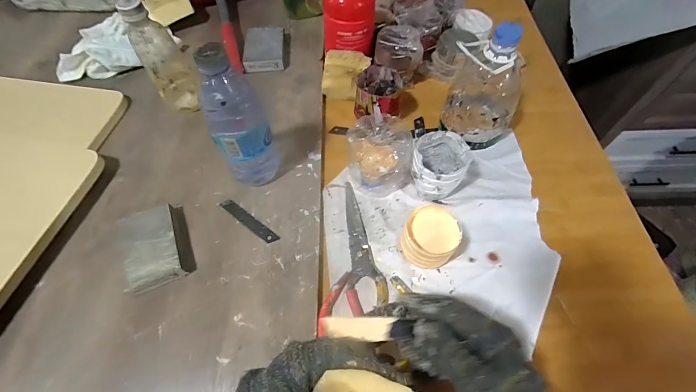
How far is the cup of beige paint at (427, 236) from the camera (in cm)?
40.2
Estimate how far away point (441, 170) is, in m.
0.408
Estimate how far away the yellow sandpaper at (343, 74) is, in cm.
53.9
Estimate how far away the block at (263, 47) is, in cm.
59.0
